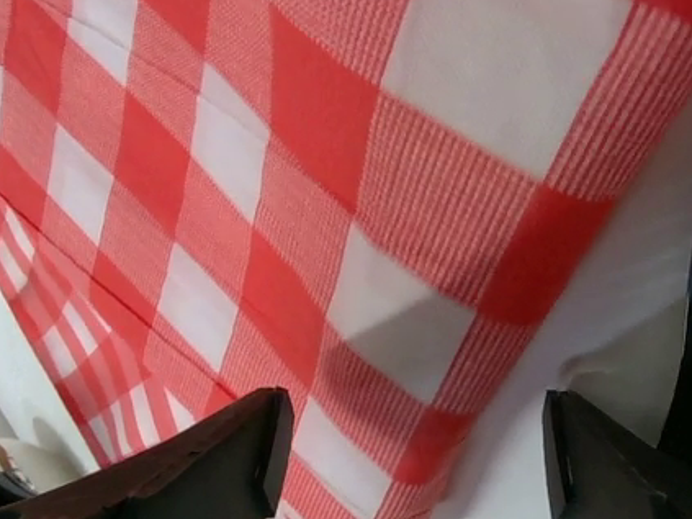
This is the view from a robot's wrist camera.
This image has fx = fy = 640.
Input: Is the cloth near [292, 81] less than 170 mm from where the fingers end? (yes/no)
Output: yes
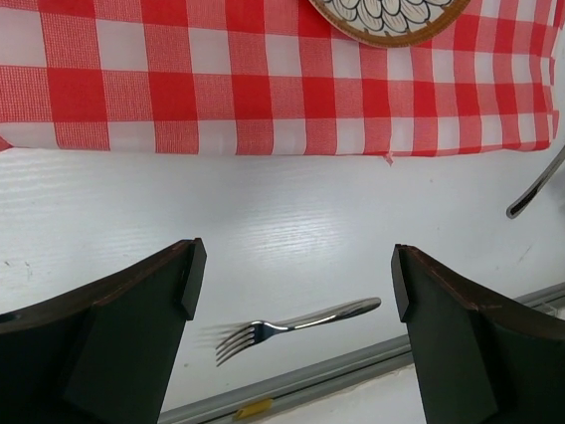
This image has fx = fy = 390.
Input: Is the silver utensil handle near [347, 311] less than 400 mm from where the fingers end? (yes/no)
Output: yes
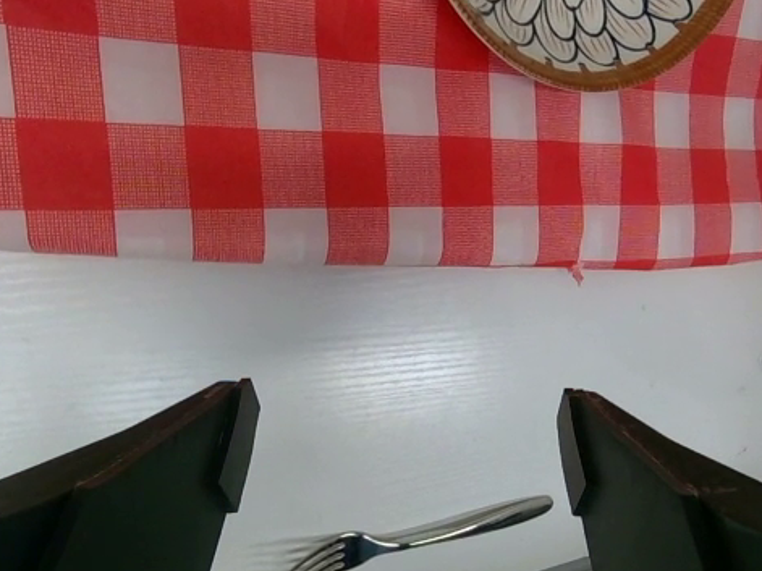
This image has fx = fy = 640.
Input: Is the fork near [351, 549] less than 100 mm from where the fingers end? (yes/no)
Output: no
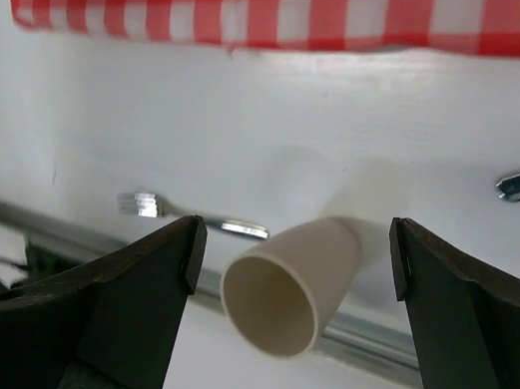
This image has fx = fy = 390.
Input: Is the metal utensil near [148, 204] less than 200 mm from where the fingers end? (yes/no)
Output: no
